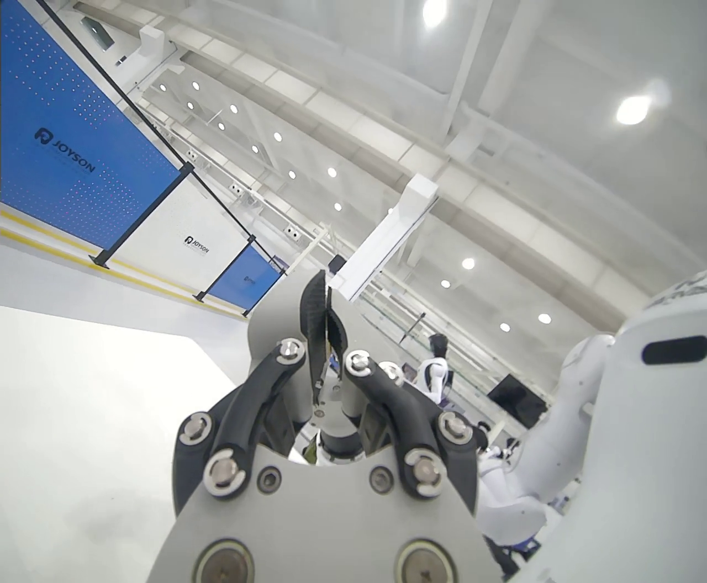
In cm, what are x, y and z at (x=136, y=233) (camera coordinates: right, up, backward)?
(-175.3, 54.4, -225.4)

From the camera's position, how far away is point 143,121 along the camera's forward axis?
70.07 inches

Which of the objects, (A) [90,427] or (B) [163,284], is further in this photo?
(B) [163,284]

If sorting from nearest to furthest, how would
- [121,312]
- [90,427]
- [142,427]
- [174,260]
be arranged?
[90,427] < [142,427] < [121,312] < [174,260]

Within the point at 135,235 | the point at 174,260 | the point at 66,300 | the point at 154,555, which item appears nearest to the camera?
the point at 154,555

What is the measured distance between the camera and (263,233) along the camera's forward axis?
5.923m

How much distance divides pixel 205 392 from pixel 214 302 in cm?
357.0

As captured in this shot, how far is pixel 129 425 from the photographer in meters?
0.360

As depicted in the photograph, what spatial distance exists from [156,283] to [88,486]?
2.945 metres

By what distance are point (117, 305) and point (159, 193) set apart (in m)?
1.005

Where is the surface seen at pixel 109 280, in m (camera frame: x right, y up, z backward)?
(-1.779, 0.113, -2.003)

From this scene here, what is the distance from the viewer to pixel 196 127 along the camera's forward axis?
6.136 meters

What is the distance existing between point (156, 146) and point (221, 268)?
177.5cm

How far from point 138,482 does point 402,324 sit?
563.3cm

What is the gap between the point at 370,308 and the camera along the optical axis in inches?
229.06

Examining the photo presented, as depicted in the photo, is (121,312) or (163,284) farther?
(163,284)

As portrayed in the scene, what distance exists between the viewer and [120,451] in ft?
1.041

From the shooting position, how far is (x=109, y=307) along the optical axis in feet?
5.693

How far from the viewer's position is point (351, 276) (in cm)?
347.1

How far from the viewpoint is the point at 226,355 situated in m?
2.633

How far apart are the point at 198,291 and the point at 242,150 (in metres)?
4.151

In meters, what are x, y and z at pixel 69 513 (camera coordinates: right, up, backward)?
(-0.253, -0.208, -0.218)

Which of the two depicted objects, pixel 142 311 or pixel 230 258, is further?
pixel 230 258
